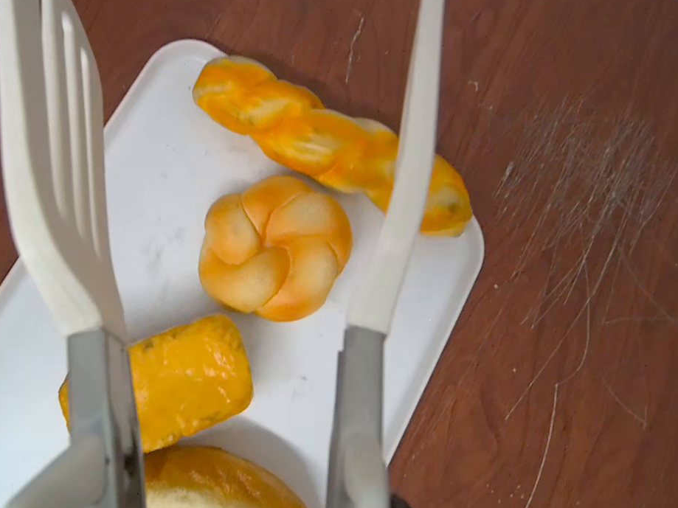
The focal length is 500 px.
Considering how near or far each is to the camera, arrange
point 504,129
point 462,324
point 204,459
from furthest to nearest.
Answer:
point 504,129
point 462,324
point 204,459

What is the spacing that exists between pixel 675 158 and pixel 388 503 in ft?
1.446

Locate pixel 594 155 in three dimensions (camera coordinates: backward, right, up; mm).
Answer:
(-415, 183, 68)

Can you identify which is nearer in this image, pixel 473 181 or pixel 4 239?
pixel 4 239

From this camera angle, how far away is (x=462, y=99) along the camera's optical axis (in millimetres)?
394

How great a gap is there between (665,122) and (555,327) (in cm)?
17.7

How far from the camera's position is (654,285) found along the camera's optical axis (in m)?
0.412

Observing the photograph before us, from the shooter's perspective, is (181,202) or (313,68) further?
(313,68)

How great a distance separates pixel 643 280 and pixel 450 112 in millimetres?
179

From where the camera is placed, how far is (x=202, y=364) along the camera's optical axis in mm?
274

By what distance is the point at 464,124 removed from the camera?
39.2 centimetres

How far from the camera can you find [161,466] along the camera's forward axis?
27.2 cm

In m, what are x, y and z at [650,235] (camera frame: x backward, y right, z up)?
(-0.417, 0.220, 0.013)

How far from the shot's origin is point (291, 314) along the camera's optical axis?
309mm

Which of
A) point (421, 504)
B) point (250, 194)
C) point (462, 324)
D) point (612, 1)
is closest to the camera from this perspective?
point (250, 194)

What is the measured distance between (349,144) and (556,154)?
17.4 cm

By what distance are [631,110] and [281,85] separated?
277mm

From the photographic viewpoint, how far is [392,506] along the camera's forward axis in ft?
0.256

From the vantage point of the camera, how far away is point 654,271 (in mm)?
414

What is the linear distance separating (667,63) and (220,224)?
1.213 feet

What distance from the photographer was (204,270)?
1.000ft

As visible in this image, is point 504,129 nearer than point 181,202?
No

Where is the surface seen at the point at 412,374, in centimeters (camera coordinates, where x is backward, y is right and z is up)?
(-35.4, 4.5, -7.6)
